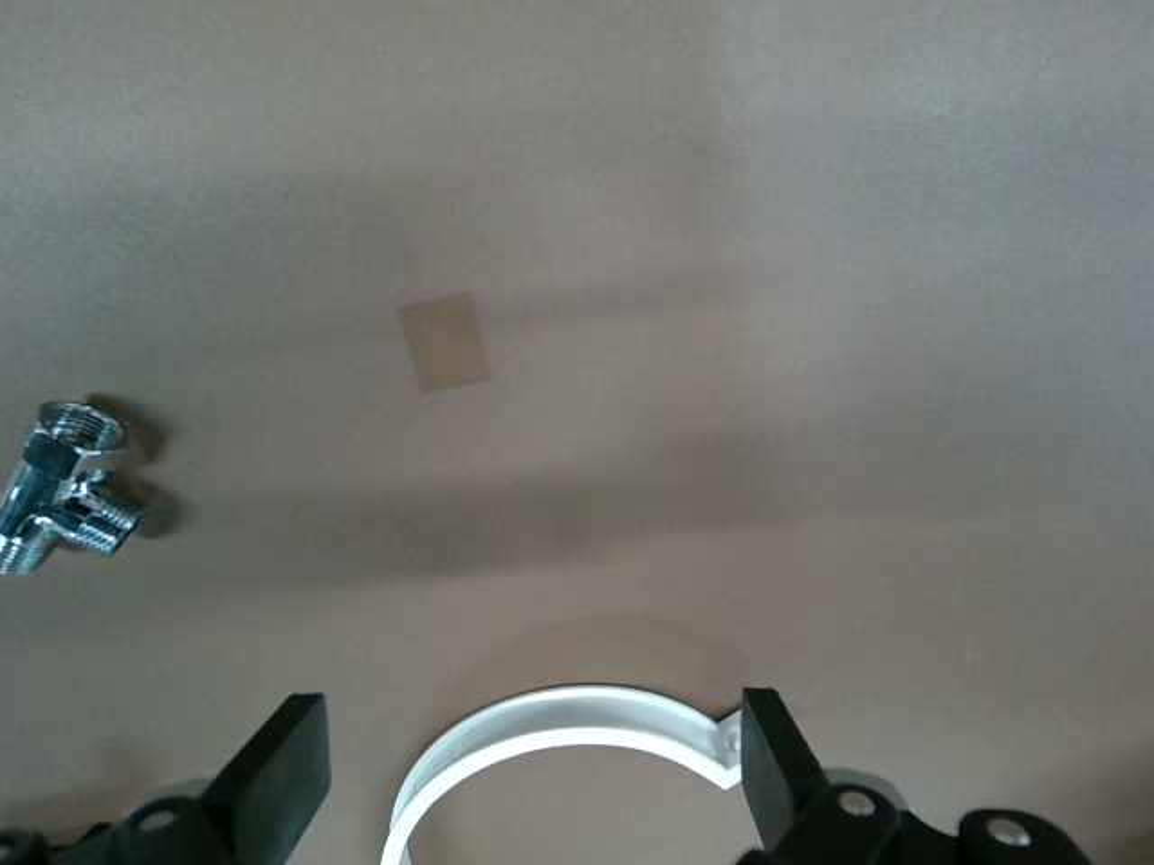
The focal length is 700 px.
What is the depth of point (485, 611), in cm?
26.7
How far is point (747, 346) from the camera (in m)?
0.238
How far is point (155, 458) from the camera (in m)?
0.237
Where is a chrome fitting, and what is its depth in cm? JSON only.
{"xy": [71, 489], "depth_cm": 21.9}
